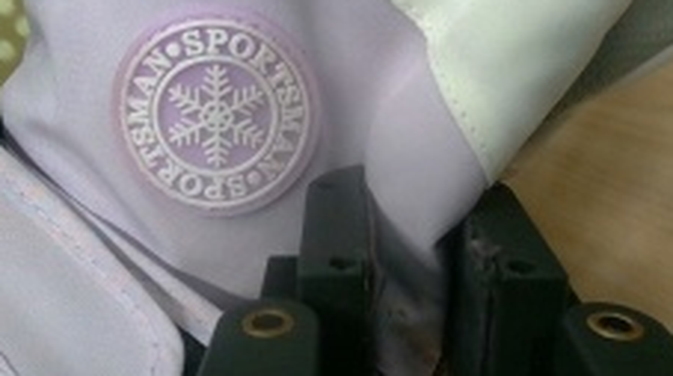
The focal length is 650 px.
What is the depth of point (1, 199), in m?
0.088
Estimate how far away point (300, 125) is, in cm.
8.5
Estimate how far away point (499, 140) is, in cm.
8.2
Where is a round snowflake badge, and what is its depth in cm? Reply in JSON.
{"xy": [217, 113], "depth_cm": 8.3}
